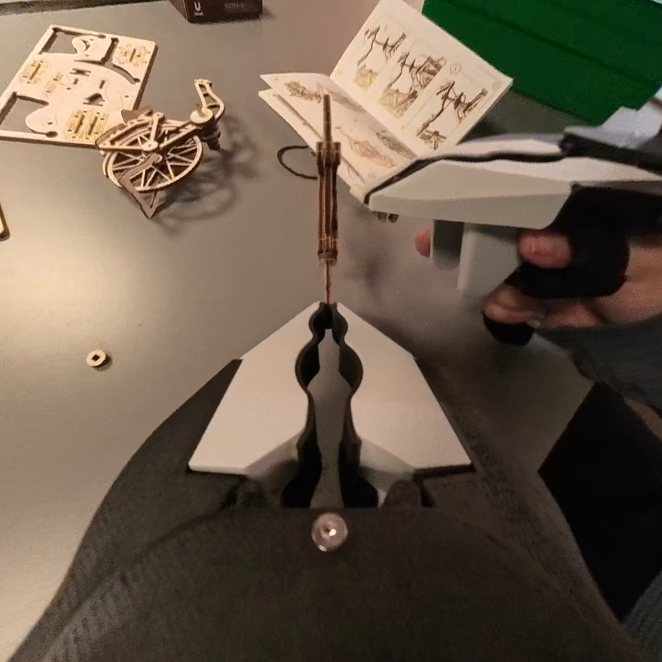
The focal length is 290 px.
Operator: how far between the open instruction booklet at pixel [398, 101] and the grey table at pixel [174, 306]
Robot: Approximately 29.0 centimeters.
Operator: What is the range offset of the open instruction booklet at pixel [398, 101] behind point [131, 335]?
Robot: 12.2 centimeters more distance.
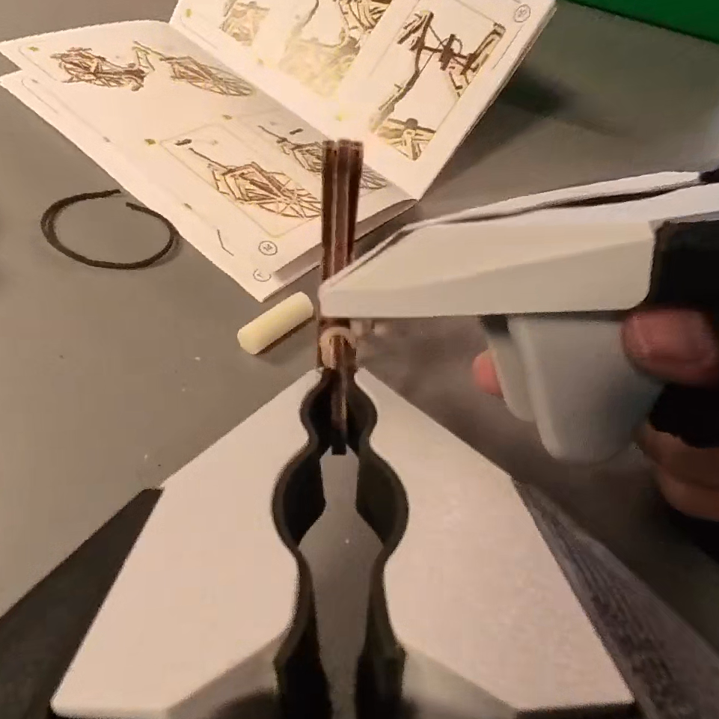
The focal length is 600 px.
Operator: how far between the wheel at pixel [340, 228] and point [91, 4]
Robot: Approximately 26.1 centimeters.
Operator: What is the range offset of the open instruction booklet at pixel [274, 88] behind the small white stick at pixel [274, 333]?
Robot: 9.1 centimeters more distance.
